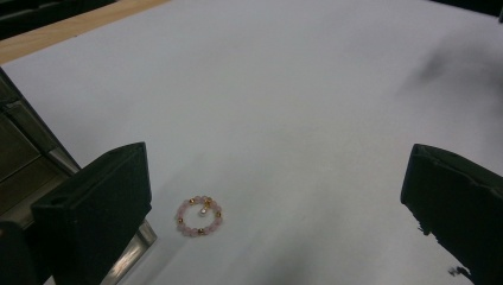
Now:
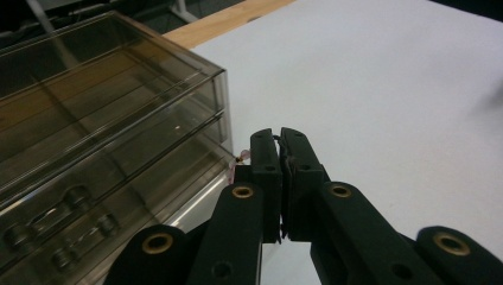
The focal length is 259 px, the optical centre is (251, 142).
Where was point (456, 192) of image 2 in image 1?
[385, 189]
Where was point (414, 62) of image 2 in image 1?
[340, 40]
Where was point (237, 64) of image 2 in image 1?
[129, 53]
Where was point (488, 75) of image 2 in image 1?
[416, 51]
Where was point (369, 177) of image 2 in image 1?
[278, 180]
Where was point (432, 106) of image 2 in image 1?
[358, 86]
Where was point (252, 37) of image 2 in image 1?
[153, 22]
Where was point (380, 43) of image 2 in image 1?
[303, 23]
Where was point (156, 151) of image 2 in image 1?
out of view
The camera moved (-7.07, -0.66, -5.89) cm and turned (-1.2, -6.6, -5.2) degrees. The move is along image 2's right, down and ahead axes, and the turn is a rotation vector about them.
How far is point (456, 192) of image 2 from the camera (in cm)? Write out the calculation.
Match in image 1: (385, 189)
Lens distortion: small
Without the rotation = (385, 189) rotated by (1.2, 6.6, 5.2) degrees = (420, 201)
Parallax in x = 420 − 456 = -36 px
Pixels from centre = 420 − 251 = 169 px
Depth = (focal length × move right − pixels from centre × move ahead) ÷ parallax = (259 × (-7.07) − 169 × (-5.89)) ÷ (-36) = (-1831.13 − (-995.41)) ÷ (-36) = -835.72 ÷ (-36) = 23.2 cm
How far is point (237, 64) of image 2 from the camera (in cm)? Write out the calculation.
Match in image 1: (129, 53)
Lens distortion: small
Without the rotation = (129, 53) rotated by (1.2, 6.6, 5.2) degrees = (171, 42)
Parallax in x = 171 − 237 = -66 px
Pixels from centre = 171 − 251 = -80 px
Depth = (focal length × move right − pixels from centre × move ahead) ÷ parallax = (259 × (-7.07) − (-80) × (-5.89)) ÷ (-66) = (-1831.13 − 471.2) ÷ (-66) = -2302.33 ÷ (-66) = 34.9 cm
